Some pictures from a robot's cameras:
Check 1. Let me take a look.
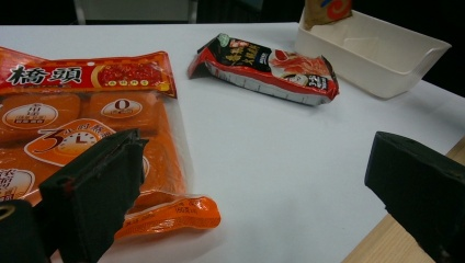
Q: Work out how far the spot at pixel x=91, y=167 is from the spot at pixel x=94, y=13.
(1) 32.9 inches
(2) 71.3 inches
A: 2
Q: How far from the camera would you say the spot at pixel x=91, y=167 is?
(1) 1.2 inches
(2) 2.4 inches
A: 2
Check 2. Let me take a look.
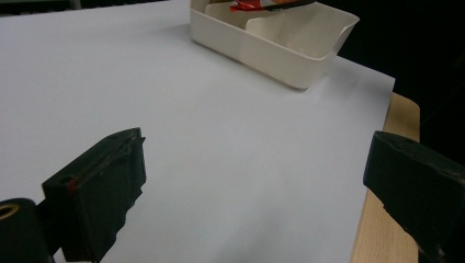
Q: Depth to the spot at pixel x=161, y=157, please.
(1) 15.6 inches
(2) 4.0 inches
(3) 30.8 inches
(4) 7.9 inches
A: 4
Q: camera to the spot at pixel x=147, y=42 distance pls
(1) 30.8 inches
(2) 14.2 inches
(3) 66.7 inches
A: 2
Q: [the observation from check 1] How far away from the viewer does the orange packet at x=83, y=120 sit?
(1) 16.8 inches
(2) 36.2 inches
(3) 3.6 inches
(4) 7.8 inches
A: 4
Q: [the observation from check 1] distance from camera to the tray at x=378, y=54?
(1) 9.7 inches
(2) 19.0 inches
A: 2
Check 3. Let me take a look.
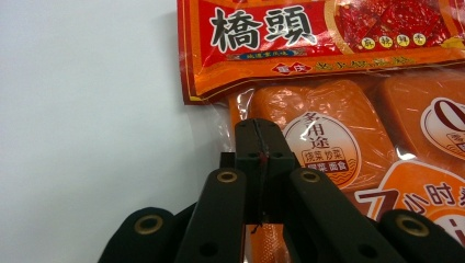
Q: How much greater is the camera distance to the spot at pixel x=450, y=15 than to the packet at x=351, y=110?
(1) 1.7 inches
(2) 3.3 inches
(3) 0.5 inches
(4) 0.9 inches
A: 1
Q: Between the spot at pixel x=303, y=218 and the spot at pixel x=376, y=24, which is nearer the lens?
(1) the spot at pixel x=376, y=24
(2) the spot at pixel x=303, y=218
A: 2
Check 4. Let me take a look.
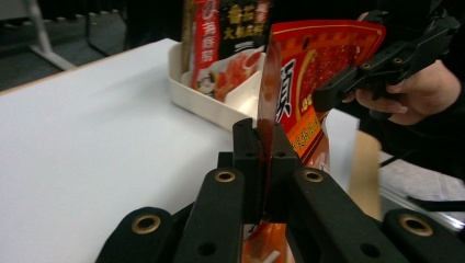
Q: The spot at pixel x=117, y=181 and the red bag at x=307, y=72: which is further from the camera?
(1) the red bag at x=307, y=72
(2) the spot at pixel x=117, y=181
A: 2
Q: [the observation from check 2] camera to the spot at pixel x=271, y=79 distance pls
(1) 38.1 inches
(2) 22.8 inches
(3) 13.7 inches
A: 3
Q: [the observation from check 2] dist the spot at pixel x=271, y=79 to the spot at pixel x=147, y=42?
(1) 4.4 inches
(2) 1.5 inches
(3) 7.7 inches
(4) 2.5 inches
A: 3
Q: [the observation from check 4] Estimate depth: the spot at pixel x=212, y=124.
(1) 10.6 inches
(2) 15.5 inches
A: 2
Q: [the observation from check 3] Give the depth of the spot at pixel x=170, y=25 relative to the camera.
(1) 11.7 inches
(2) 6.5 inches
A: 2
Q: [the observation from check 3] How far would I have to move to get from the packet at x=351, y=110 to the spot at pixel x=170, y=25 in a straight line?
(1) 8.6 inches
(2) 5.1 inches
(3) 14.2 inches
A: 2
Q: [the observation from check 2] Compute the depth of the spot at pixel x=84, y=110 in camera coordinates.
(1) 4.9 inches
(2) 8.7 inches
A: 2
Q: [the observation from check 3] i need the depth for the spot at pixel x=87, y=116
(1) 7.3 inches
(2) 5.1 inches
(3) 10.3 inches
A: 2
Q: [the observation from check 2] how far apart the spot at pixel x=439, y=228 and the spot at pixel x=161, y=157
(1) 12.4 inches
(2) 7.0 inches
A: 2
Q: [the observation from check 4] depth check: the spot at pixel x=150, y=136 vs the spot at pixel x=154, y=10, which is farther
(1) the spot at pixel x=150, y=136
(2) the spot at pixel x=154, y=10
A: 2
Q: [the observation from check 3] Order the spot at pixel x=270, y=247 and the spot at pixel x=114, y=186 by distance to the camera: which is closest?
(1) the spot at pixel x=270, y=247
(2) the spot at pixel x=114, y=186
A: 1
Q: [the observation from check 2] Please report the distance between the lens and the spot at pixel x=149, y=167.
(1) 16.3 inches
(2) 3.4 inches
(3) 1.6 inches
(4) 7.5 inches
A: 4
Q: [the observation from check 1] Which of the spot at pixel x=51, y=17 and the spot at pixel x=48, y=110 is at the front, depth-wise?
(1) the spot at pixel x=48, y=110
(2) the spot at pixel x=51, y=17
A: 1
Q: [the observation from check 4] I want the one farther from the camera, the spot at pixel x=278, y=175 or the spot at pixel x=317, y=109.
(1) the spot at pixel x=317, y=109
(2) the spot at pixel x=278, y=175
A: 1
